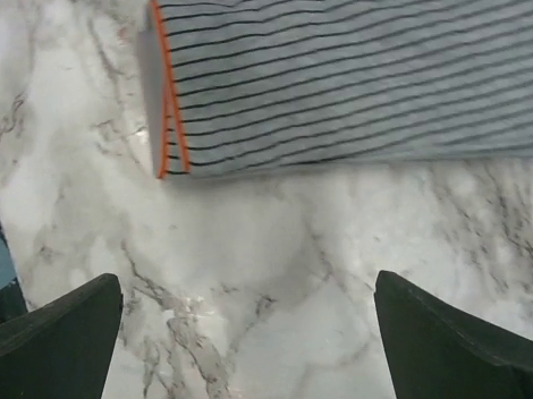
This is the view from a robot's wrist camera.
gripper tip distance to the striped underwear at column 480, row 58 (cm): 14.8
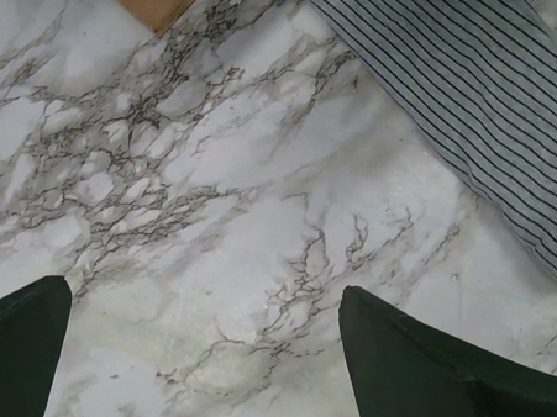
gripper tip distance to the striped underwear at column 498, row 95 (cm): 25.2
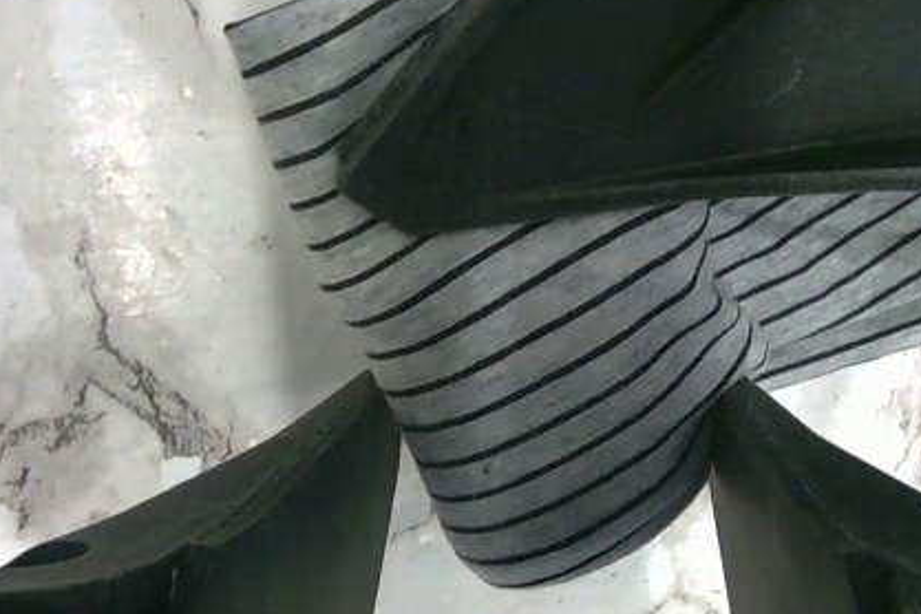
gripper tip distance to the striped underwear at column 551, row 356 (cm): 3.3
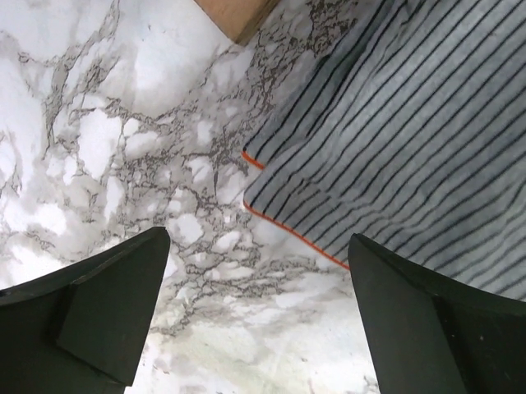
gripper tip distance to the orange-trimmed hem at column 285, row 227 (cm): 4.7
